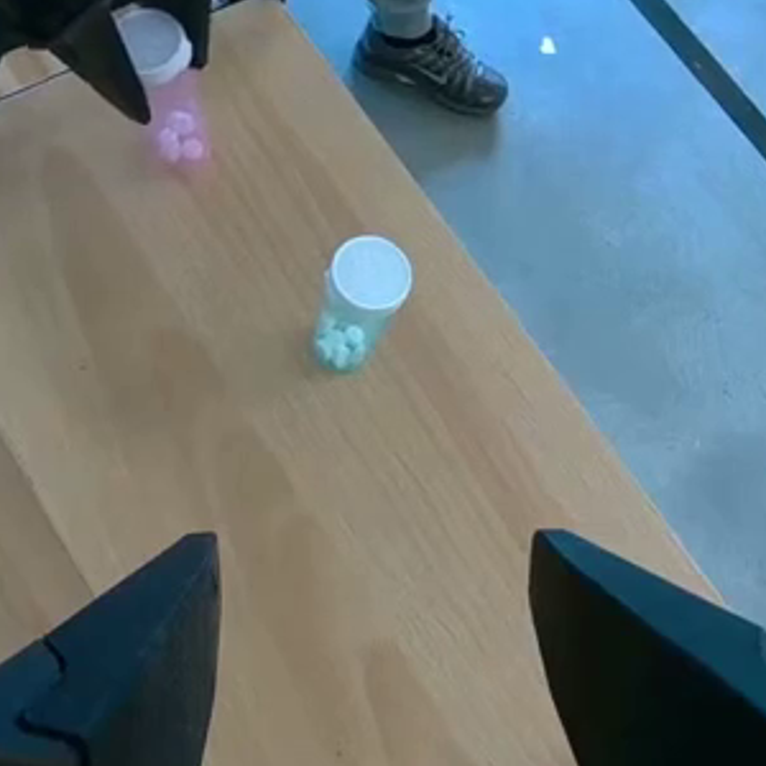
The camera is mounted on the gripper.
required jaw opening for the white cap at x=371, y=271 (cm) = 3
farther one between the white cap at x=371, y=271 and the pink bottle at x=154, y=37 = pink bottle
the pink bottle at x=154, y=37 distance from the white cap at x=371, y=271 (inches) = 5
